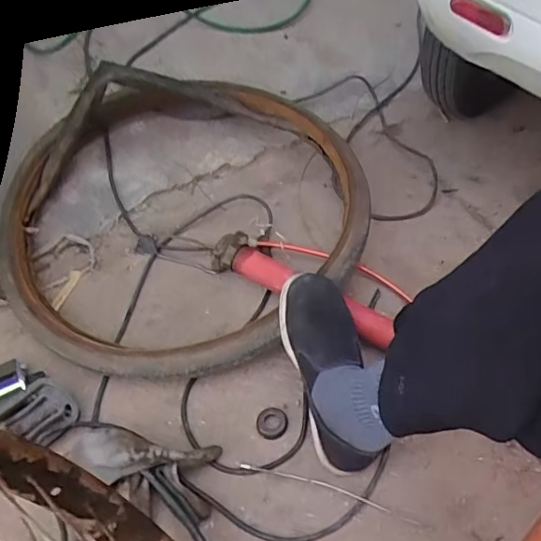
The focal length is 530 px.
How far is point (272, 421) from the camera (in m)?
0.688
